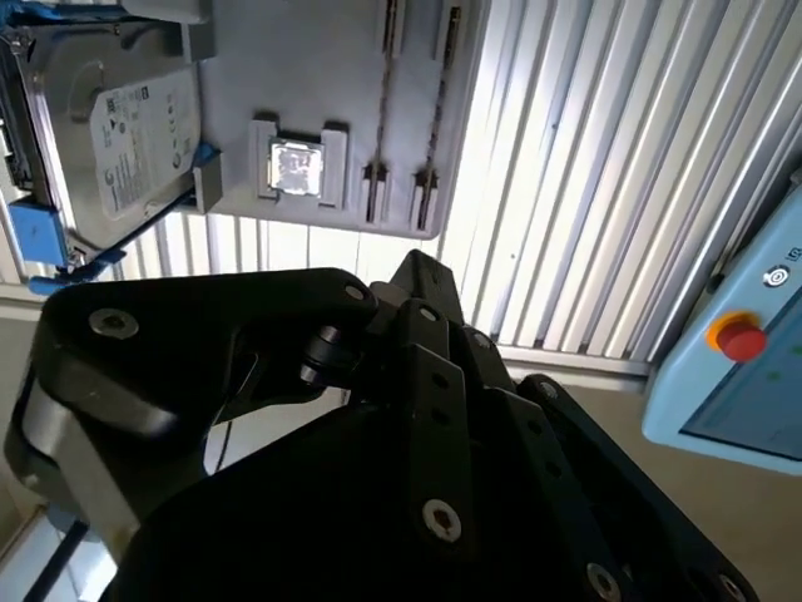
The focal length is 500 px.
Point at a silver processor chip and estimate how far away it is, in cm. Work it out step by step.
Pixel: (296, 162)
Edge pixels: (270, 165), (322, 170)
Apparent size = √((322 - 270)² + (170 - 165)²) = 52 px
True size ≈ 3.6 cm
Distance = focal length · true size / apparent size = 500 · 3.6 / 52 = 34.6 cm
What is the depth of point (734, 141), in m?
0.334
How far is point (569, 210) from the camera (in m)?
0.364
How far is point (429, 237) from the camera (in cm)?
37.1
